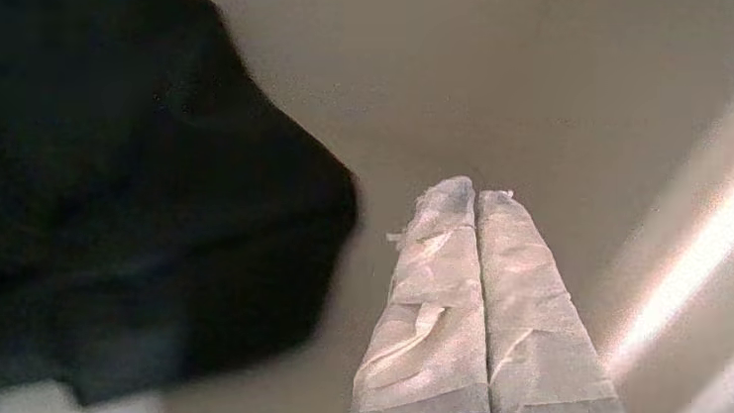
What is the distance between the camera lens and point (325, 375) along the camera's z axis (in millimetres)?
459

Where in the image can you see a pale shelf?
(467, 23)

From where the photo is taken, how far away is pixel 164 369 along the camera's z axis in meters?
0.392

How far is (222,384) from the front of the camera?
417mm

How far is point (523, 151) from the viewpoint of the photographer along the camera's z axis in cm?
68.1
